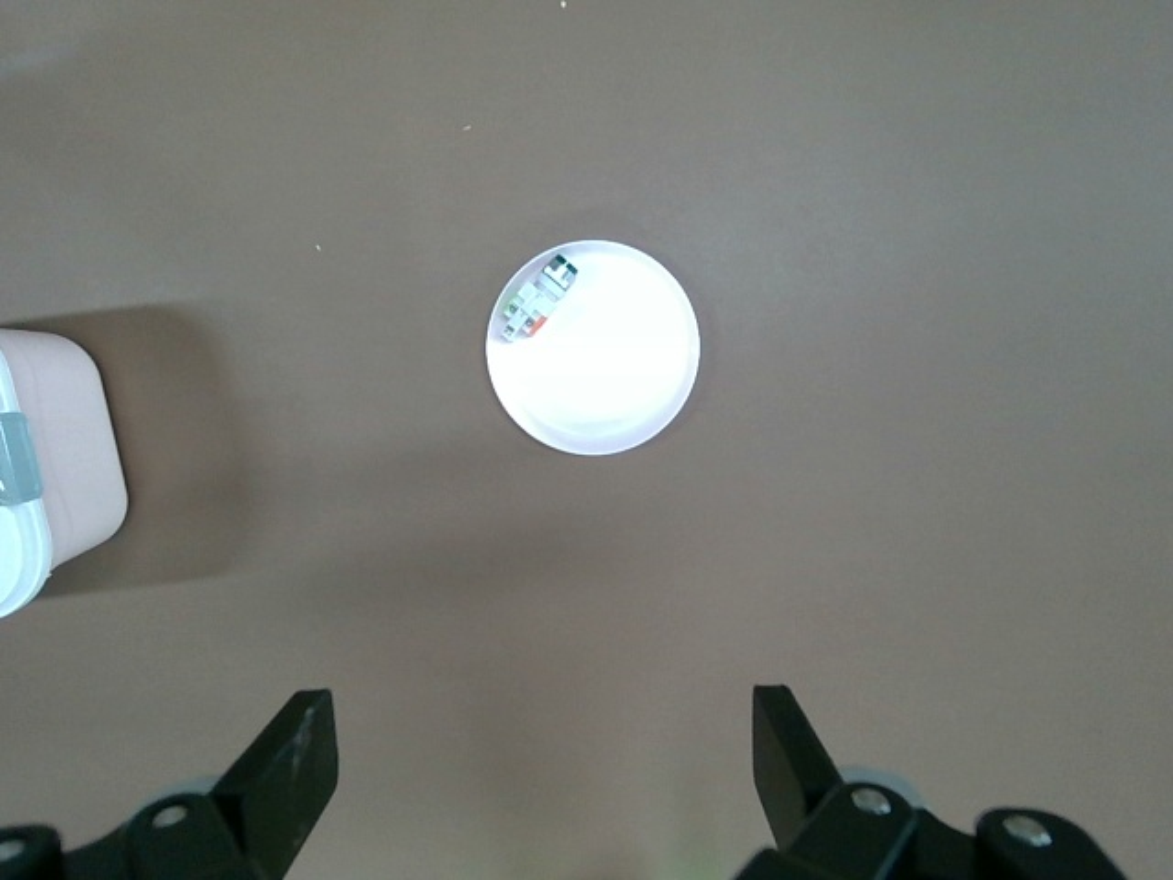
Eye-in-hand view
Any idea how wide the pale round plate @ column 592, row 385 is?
Around 18.4 centimetres
